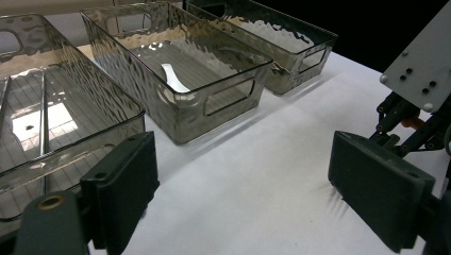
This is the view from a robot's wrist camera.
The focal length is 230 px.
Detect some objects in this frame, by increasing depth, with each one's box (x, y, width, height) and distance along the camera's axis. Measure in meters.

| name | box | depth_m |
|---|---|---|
| transparent gray plastic bin | [0, 14, 145, 229] | 0.282 |
| transparent gray plastic bin | [81, 1, 191, 143] | 0.385 |
| transparent gray plastic bin | [185, 0, 153, 96] | 0.475 |

